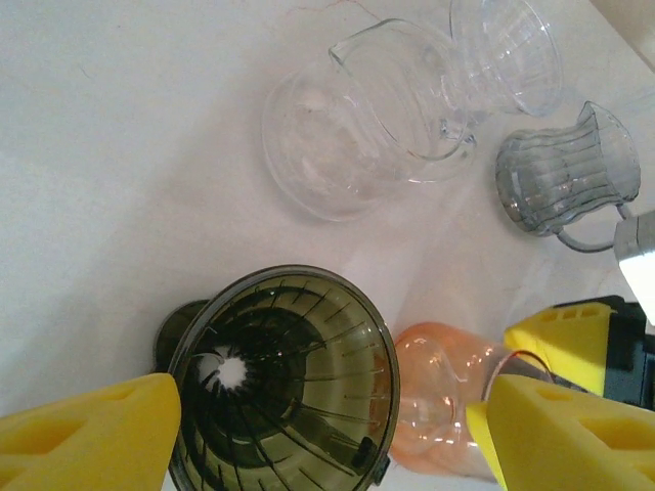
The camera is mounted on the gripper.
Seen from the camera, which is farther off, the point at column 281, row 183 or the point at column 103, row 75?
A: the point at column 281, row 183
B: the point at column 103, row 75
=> A
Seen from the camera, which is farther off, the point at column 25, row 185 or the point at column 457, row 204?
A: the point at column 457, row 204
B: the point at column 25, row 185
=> A
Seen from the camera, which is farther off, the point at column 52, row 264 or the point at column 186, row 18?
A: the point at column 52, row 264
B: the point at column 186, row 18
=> B
